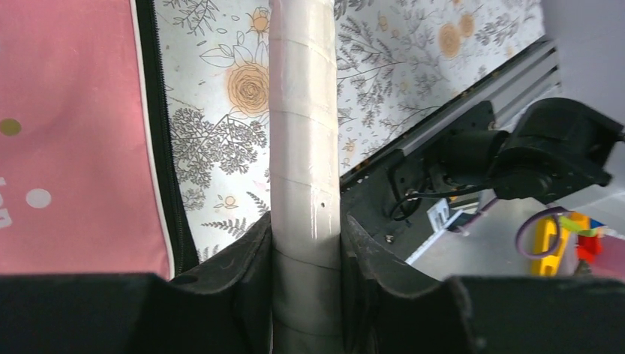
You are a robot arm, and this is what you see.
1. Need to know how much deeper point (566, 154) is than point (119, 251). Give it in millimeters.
63 millimeters.
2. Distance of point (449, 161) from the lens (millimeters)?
366 millimeters.
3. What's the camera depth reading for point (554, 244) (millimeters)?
510 millimeters.
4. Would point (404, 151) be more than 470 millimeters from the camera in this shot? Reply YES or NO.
NO.
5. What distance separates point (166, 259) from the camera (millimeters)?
207 millimeters.
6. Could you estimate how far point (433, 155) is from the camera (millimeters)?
367 millimeters.
